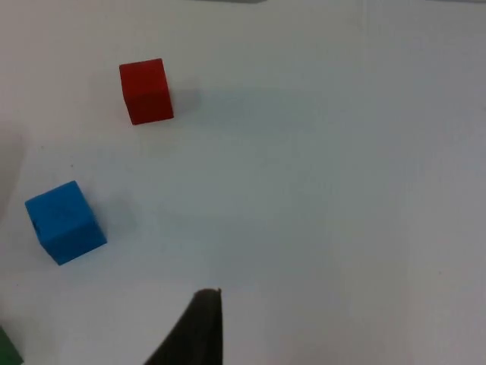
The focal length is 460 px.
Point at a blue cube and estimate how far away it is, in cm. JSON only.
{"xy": [64, 223], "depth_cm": 41.1}
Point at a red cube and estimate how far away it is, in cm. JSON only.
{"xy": [146, 91], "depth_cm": 49.5}
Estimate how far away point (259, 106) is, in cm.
54.2
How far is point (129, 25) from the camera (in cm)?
61.7
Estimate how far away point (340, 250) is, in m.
0.445
